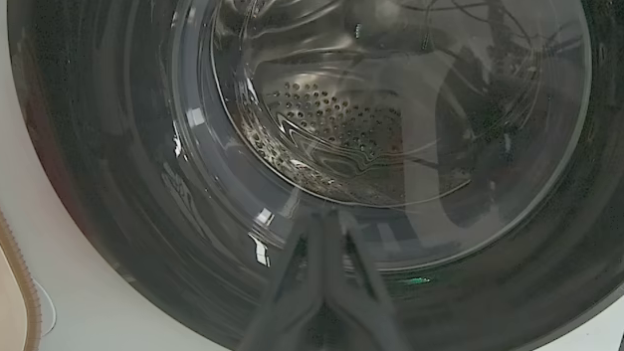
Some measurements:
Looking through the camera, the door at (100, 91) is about 0.32 m away.
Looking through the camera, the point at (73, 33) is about 0.30 m away.
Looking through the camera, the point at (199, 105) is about 0.37 m away.
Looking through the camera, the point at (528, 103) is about 0.33 m away.
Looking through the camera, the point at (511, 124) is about 0.34 m away.
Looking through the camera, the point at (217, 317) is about 0.39 m away.
